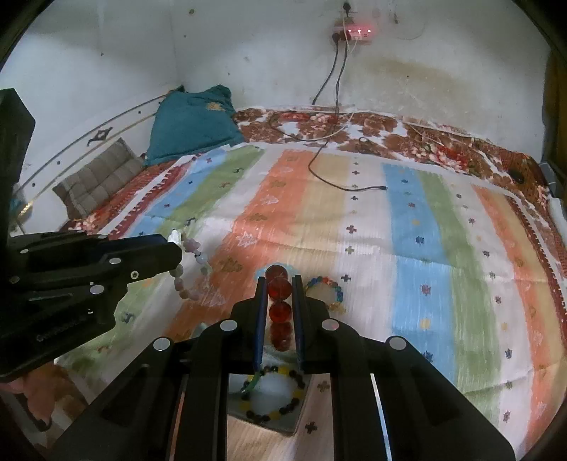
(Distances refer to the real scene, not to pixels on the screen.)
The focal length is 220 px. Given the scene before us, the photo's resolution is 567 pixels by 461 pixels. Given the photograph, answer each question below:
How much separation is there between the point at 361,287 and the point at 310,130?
2.195 ft

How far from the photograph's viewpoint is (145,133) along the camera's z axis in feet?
2.759

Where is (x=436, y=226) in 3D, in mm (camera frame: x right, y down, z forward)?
(333, -13, 388)

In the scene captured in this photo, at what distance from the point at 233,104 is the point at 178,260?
1146 mm

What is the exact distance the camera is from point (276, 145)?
28.03 inches

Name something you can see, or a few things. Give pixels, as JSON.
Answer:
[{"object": "grey tray", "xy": [279, 423]}, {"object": "red bead bracelet", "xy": [279, 308]}]

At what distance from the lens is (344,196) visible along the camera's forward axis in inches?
19.07

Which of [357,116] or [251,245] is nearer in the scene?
[251,245]

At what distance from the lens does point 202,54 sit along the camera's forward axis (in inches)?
32.52

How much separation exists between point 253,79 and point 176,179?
67.4 centimetres

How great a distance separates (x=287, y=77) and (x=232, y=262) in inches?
35.79

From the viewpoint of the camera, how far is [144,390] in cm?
4.1

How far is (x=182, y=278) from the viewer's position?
14.1 cm

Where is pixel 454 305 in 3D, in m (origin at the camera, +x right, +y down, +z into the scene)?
(0.280, 0.119, 0.258)

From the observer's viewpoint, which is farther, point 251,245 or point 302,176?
point 302,176

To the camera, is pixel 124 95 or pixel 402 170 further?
pixel 124 95

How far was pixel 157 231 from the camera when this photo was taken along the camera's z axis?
1.447 feet

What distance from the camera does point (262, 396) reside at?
0.675 ft
